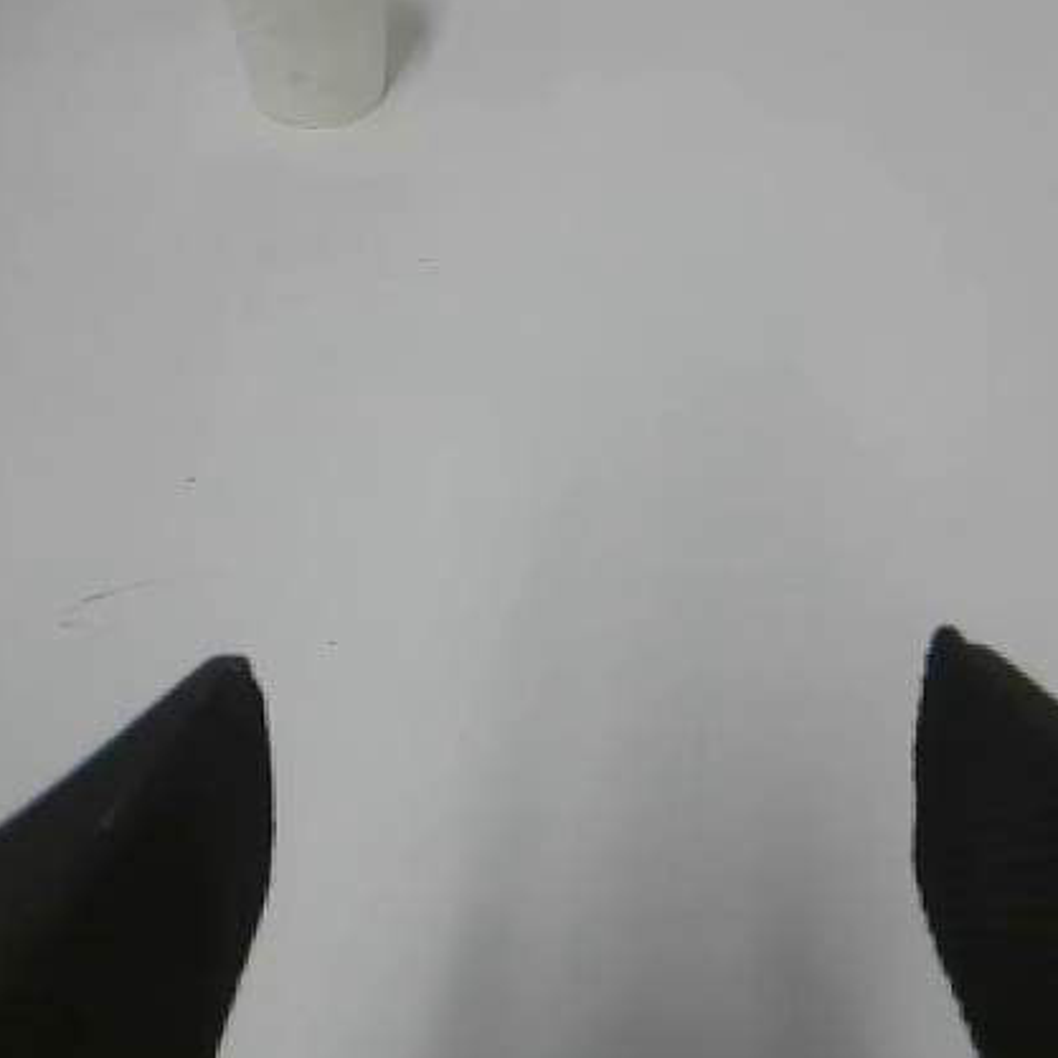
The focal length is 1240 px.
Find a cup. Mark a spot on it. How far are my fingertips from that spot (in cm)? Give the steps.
Where the fingertips would meet: at (595, 732), depth ≈ 12.1 cm
Cup: at (305, 6), depth ≈ 44.9 cm
Ahead = object depth − fingertip depth = 44.9 − 12.1 = 32.8 cm
Right of the fingertips ≈ -10.7 cm
Down from the fingertips ≈ -19.2 cm
Distance = √(ahead² + right² + down²) = √(32.8² + (-10.7)² + (-19.2)²) = 39.5 cm
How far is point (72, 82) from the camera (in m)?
0.497
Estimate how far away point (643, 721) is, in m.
0.353
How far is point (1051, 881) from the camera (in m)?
0.092
